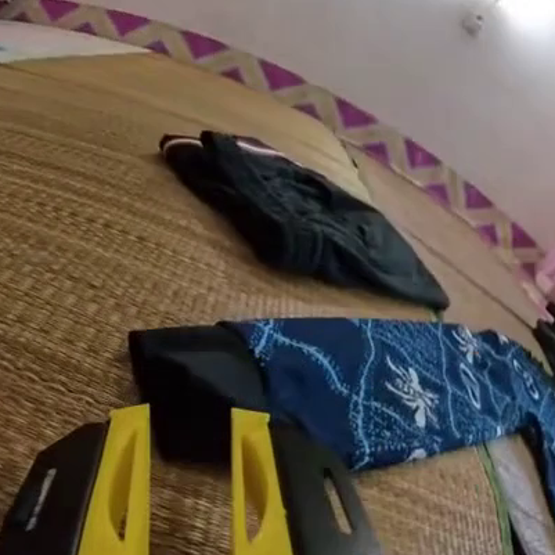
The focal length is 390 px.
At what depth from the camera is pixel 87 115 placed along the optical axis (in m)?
0.658

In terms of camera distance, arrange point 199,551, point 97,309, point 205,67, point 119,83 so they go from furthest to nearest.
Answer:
point 205,67, point 119,83, point 97,309, point 199,551

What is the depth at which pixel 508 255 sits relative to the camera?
9.605 ft

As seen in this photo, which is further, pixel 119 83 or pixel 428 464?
pixel 119 83

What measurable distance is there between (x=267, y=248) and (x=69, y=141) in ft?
1.106

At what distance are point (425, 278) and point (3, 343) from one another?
0.646m

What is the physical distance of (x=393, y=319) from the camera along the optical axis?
54.2 centimetres

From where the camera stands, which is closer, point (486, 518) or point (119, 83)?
point (486, 518)

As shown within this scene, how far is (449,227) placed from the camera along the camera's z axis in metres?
1.917

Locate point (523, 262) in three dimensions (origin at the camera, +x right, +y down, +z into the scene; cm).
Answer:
(197.4, -25.1, 293.3)

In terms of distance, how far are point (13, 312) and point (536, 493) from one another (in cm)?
69.4

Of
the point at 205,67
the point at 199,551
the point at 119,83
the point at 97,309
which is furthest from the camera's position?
the point at 205,67

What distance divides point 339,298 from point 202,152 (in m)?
0.282

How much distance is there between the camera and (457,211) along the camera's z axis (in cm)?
282.6

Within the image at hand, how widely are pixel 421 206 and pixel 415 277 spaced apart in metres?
1.401

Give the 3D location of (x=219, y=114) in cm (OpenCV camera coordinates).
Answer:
(-15.3, -49.8, 116.1)

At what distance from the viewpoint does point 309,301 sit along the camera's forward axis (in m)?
0.450

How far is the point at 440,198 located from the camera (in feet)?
9.172

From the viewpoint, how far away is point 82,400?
0.210 m

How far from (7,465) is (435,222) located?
185.4 centimetres

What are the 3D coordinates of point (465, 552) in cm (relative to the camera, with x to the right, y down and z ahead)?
(18.6, 22.7, 27.6)

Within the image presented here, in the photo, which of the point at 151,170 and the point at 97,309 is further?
the point at 151,170

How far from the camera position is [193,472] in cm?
21.1
